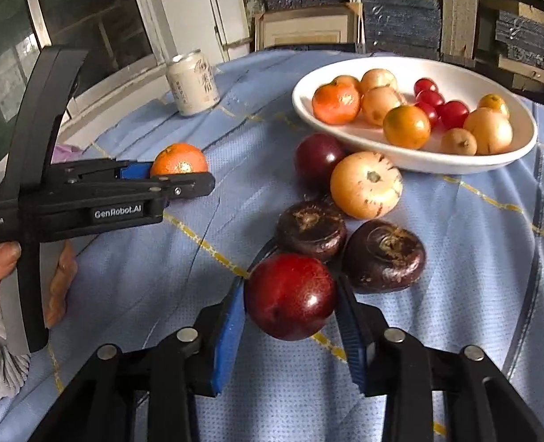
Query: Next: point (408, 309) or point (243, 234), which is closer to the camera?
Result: Between point (243, 234) and point (408, 309), the nearer to the camera turns out to be point (408, 309).
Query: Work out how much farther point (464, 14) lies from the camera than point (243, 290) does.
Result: From the viewpoint, point (464, 14) is farther than point (243, 290) by approximately 58.6 centimeters.
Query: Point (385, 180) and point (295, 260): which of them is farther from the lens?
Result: Of point (385, 180) and point (295, 260), the one farther from the camera is point (385, 180).
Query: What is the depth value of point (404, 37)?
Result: Point (404, 37) lies at roughly 97.4 centimeters from the camera.
